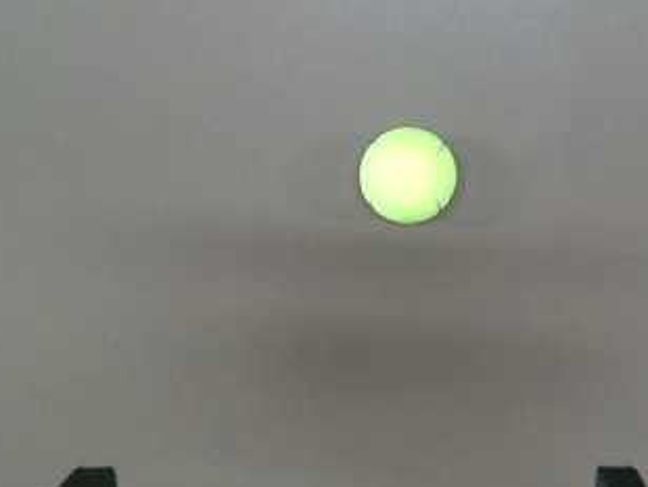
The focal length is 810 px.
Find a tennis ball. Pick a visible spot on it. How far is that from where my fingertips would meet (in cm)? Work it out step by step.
Where the fingertips would meet: pixel (358, 480), depth ≈ 16.4 cm
Tennis ball: pixel (410, 174), depth ≈ 53.7 cm
Forward = object depth − fingertip depth = 53.7 − 16.4 = 37.3 cm
Right of the fingertips ≈ 1.1 cm
Down from the fingertips ≈ -6.2 cm
Total distance = √(forward² + right² + down²) = √(37.3² + 1.1² + (-6.2)²) = 37.8 cm
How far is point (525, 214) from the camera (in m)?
0.591
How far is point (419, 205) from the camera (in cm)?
54.2
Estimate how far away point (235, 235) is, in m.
0.600
